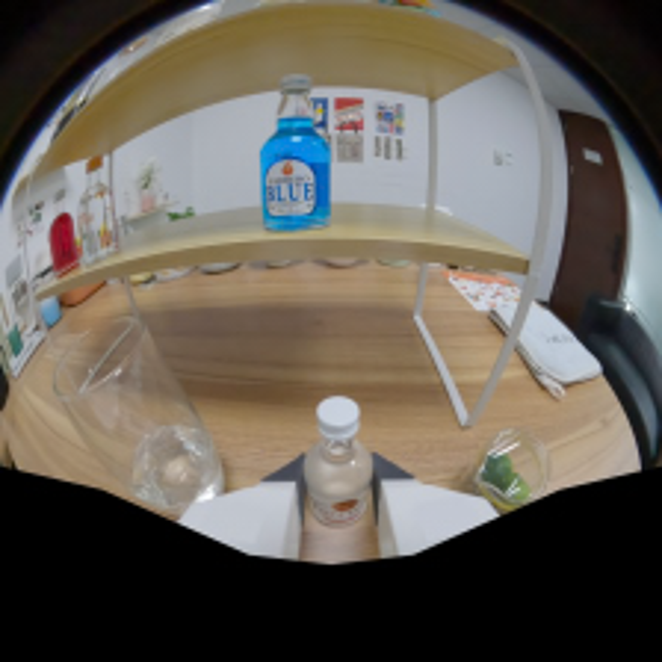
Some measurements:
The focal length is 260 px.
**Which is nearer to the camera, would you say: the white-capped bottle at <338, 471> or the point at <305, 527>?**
The white-capped bottle at <338, 471>

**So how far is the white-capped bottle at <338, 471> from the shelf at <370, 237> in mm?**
107 mm

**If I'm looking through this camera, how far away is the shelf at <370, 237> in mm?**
117 mm

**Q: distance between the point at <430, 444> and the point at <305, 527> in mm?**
121 mm

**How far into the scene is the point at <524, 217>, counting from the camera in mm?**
1659 mm

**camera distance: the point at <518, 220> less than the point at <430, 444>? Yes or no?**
No

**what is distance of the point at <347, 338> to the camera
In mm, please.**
323 mm

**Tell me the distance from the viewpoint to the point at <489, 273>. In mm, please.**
562 mm

